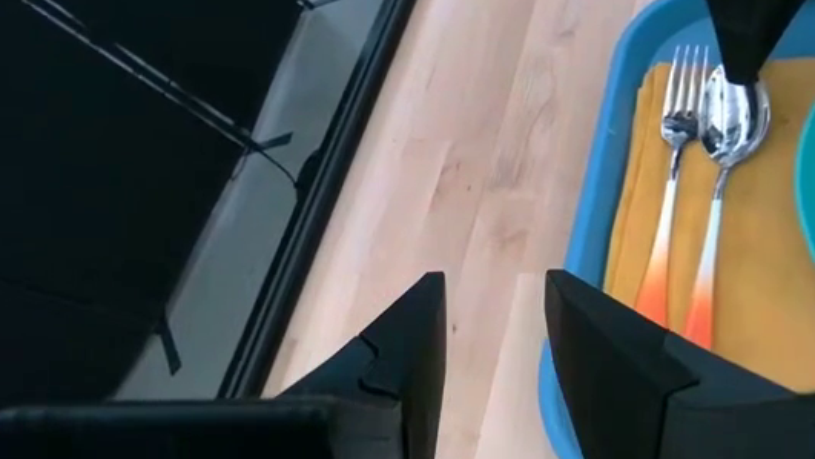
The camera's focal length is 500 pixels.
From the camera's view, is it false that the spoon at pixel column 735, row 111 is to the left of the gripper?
yes
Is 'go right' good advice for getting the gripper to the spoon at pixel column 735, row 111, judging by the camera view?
yes
